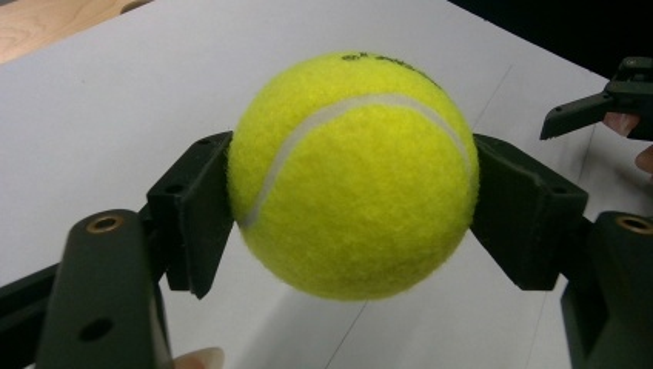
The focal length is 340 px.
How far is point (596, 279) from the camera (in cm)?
6.8
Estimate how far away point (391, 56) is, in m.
0.322
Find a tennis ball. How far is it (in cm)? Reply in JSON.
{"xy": [351, 177], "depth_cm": 6.0}
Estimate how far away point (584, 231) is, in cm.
7.7
